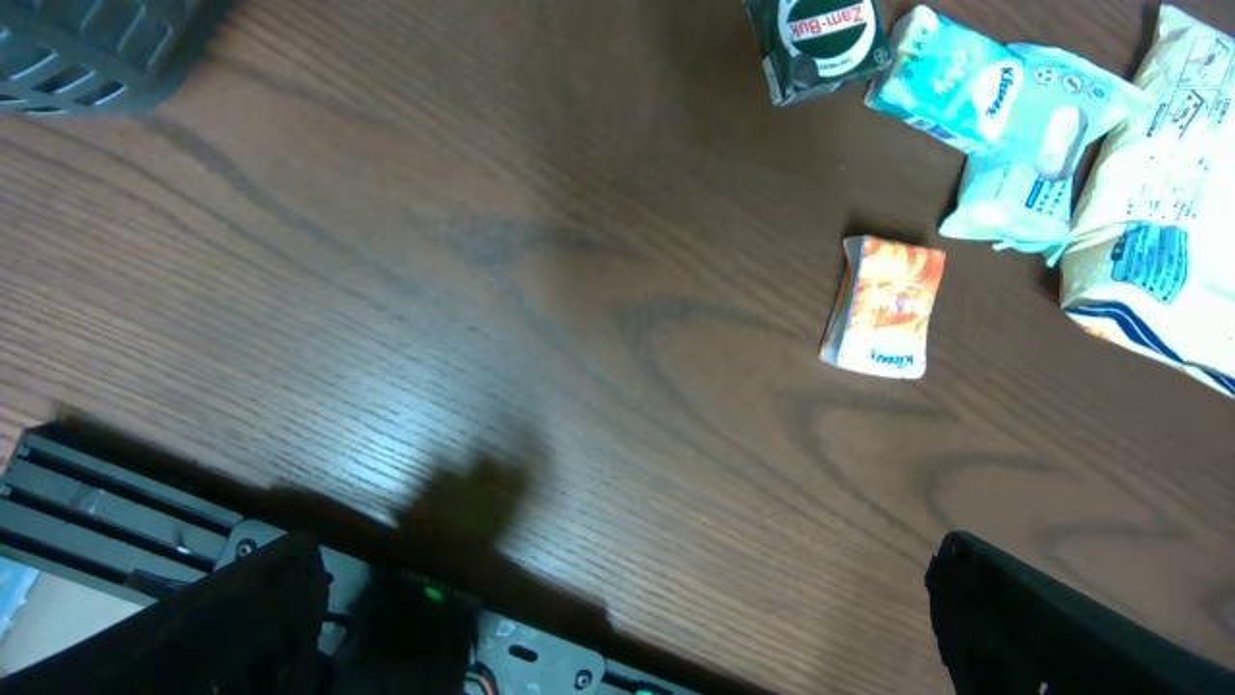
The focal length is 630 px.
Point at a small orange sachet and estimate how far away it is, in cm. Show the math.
Location: (888, 305)
Edge pixels: (869, 375), (895, 242)
Span in pixels = √((895 - 869)² + (375 - 242)²) = 136 px
Real span ≈ 7.2 cm
Depth = focal length × real span / span in pixels = 630 × 7.2 / 136 = 33.4 cm
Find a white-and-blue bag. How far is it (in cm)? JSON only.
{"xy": [1168, 184], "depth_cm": 35.2}
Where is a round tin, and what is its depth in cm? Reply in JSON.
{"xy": [821, 39], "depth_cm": 32.9}
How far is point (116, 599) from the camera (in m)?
0.313
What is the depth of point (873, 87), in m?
0.350
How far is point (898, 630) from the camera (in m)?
0.387
